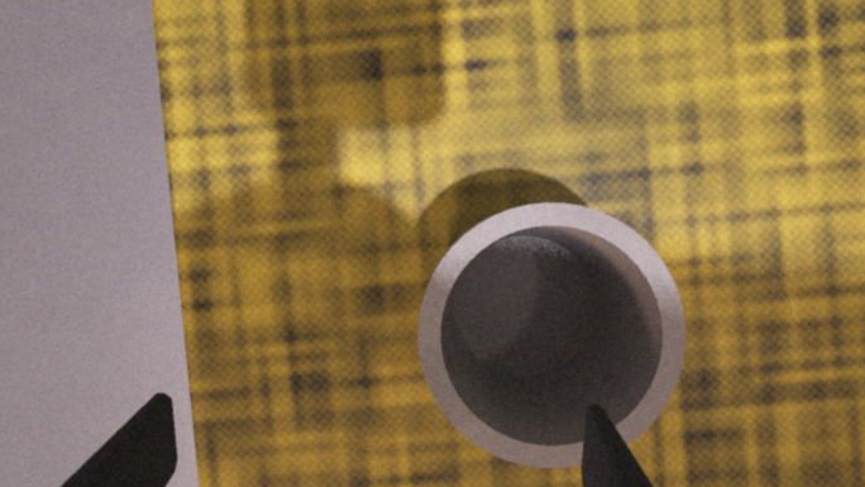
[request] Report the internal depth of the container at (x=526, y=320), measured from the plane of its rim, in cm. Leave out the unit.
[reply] 5
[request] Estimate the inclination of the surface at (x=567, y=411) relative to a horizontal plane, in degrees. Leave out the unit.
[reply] 87
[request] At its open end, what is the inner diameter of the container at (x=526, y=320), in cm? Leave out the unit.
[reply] 5
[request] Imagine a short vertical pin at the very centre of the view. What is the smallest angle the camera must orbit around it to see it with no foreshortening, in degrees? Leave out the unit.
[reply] 87
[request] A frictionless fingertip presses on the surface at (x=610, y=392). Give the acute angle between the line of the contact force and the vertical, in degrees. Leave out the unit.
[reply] 88
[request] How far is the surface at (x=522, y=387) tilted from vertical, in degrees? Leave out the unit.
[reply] 9
